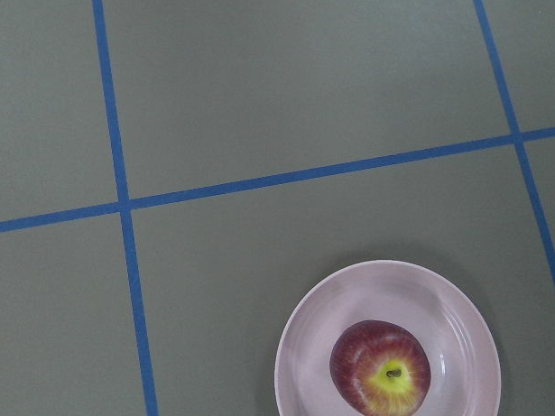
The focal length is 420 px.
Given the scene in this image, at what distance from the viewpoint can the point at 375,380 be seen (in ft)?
1.040

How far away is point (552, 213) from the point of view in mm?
419

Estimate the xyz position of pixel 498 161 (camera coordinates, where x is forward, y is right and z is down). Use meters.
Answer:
(0.425, 0.225, -0.047)

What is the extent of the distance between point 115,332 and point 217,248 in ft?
0.390

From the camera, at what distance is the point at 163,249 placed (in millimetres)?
395

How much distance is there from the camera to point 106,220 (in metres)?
0.396

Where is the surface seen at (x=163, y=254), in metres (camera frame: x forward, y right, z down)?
(0.394, -0.107, 0.043)

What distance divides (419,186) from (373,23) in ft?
0.592

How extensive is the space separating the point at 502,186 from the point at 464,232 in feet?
0.207

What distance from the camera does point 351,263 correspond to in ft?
1.318

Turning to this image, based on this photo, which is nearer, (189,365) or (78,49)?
(189,365)

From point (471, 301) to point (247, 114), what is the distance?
0.933 feet

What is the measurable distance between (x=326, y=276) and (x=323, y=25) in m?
0.260

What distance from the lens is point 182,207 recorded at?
0.402 m

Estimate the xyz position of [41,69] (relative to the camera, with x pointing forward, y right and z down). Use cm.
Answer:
(41.6, -23.5, -13.8)

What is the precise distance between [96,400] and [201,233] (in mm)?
173

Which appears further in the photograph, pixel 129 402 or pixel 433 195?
pixel 433 195

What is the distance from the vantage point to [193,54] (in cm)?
42.7

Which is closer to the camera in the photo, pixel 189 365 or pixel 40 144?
pixel 189 365

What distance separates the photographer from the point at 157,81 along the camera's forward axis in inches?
16.54

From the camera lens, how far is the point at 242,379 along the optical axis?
38.0cm
